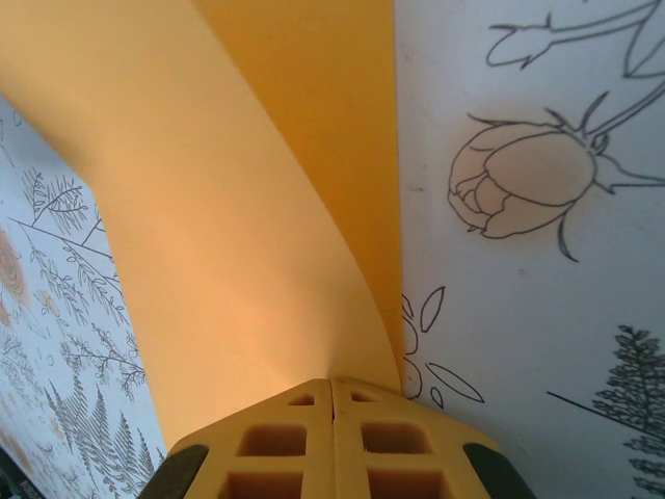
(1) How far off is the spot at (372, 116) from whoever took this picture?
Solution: Around 6.4 cm
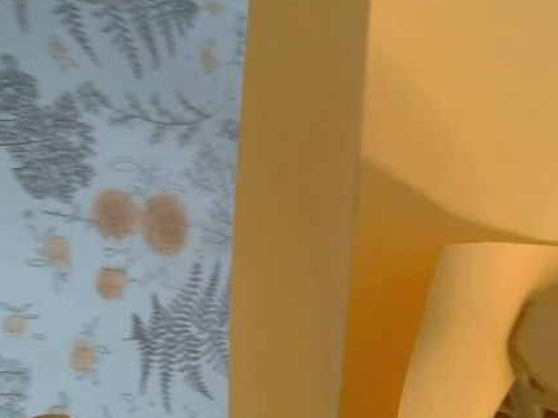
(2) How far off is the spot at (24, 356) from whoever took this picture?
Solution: Around 25.1 cm
